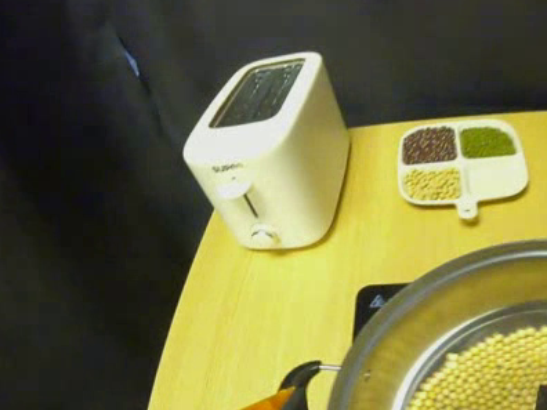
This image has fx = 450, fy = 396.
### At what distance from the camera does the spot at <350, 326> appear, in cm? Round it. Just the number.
40

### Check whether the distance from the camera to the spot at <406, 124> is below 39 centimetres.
no

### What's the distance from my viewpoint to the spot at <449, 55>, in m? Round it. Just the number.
0.49

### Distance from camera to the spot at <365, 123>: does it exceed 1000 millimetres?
no

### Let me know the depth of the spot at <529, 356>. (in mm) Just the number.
255

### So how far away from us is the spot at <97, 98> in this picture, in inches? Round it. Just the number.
24

